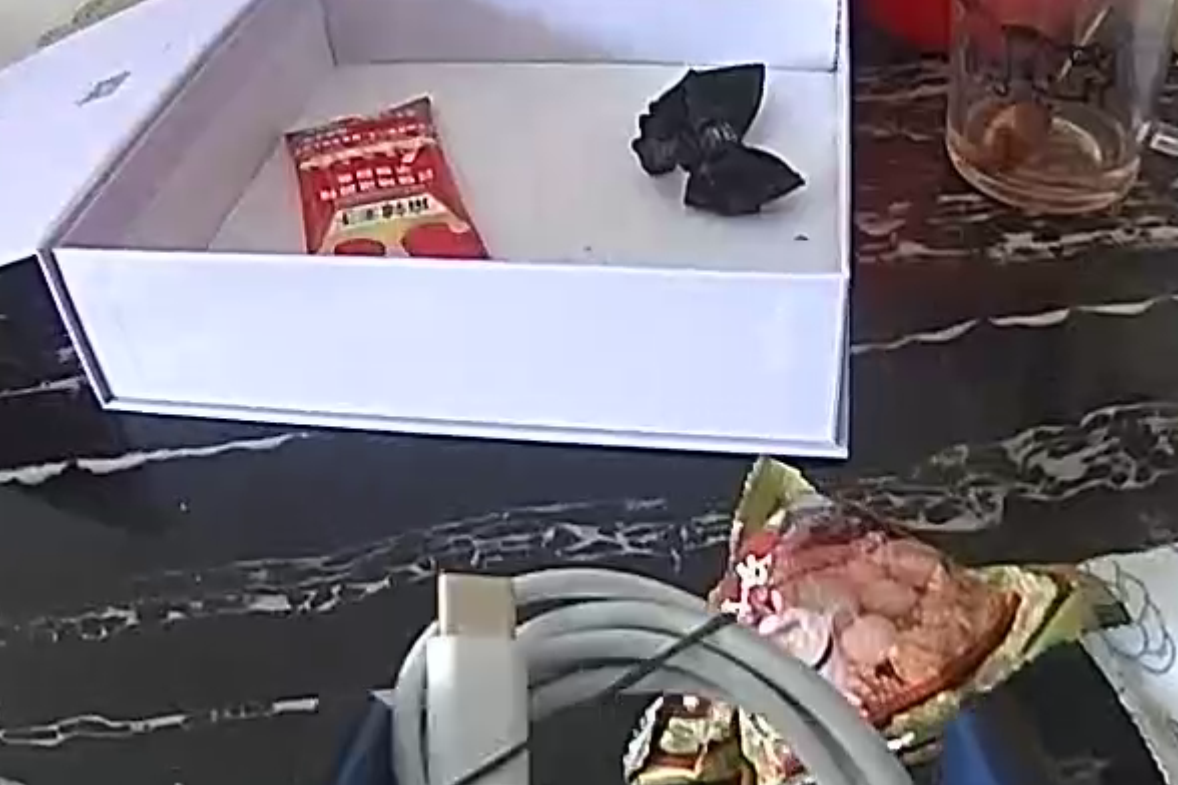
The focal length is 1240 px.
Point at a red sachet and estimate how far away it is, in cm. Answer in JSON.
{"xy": [385, 189], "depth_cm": 42.2}
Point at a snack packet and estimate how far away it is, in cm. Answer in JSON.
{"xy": [868, 629], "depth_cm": 22.4}
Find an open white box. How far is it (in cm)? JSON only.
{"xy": [485, 227], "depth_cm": 41.9}
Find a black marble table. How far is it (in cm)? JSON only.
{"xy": [207, 609], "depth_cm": 30.1}
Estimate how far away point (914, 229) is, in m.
0.421
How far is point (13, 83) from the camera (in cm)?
50.4
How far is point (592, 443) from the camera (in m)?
0.344
